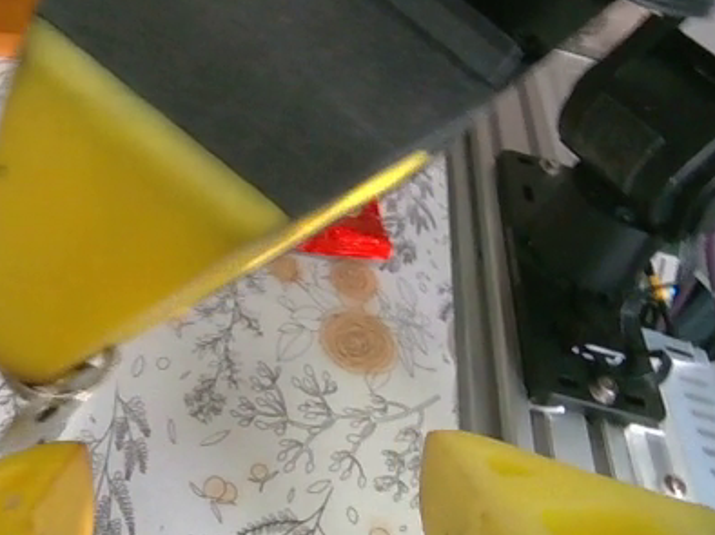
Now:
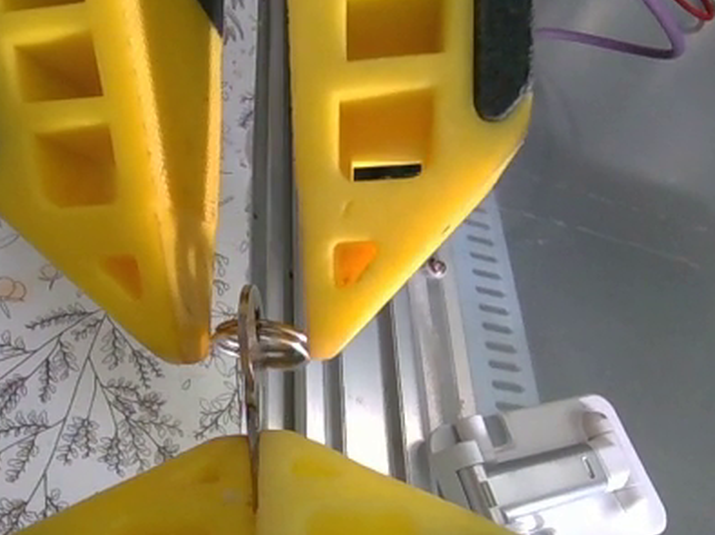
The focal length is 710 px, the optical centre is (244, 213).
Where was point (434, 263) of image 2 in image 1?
[670, 482]
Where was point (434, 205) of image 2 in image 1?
moved
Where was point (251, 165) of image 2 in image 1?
[454, 361]
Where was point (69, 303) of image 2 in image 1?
[280, 509]
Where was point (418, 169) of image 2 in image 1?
moved
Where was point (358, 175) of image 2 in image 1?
moved
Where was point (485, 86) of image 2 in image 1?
moved
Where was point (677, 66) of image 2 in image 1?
out of view
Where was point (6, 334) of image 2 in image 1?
out of view
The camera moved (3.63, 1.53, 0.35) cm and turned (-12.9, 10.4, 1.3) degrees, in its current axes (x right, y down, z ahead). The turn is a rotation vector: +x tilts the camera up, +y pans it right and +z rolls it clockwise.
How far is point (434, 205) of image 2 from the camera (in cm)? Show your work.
In image 1: it moved, so can't triangulate
Depth by eye ≈ 7.9 cm
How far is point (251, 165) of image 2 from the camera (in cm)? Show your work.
In image 1: (454, 361)
Lens distortion: small
Corrected for the turn = (454, 361) rotated by (12.9, -10.4, -1.3) degrees = (318, 193)
Shift in x = 318 - 251 = 67 px
Pixels from centre = 318 - 244 = 74 px
Depth = (focal length · move right - pixels from centre · move ahead) / shift = (710 · 3.63 - 74 · 0.35) / 67 = (2577.3 - 25.9) / 67 = 2551.4 / 67 = 38.1 cm
